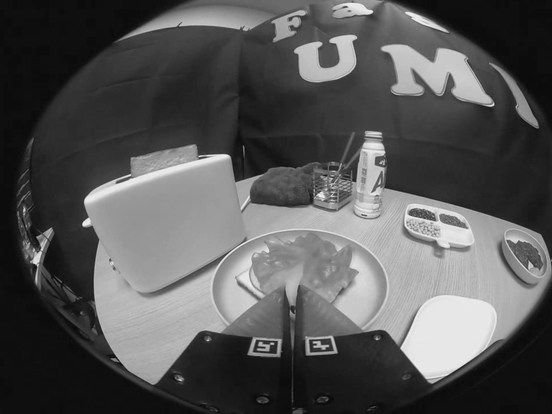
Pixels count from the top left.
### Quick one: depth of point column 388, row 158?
48.9 cm.

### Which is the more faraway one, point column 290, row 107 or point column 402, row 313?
Point column 290, row 107 is further.

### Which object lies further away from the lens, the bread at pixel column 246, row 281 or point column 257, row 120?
The farther one is point column 257, row 120.

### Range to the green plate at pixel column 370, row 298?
It's about 16.0 cm away.

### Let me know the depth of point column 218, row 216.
It's 25.9 cm away.

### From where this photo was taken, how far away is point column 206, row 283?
It's about 22.4 cm away.

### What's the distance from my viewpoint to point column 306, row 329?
That's 7.9 cm.

